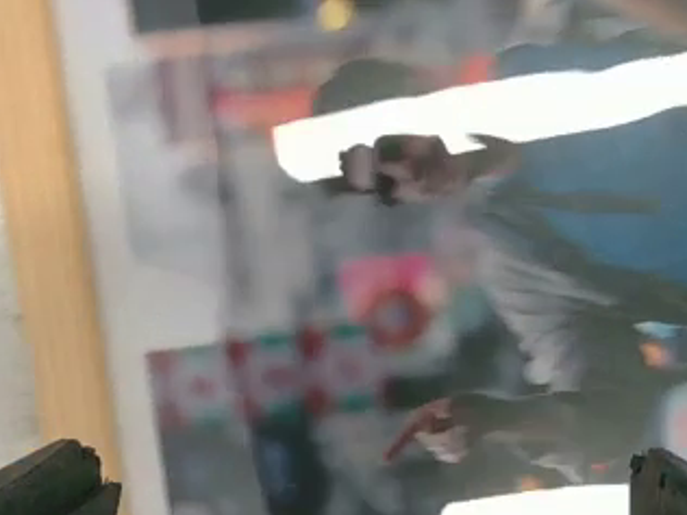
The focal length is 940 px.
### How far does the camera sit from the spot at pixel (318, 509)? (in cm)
Around 28.7 cm.

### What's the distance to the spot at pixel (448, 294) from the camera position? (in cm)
It's 28.0 cm away.

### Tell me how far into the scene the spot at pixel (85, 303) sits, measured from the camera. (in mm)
Roughly 279 mm.

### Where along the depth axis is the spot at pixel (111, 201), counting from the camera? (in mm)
Its depth is about 281 mm.

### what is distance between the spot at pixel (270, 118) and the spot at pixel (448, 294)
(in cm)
Roughly 7.3 cm.

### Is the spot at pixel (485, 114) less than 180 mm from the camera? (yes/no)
No.

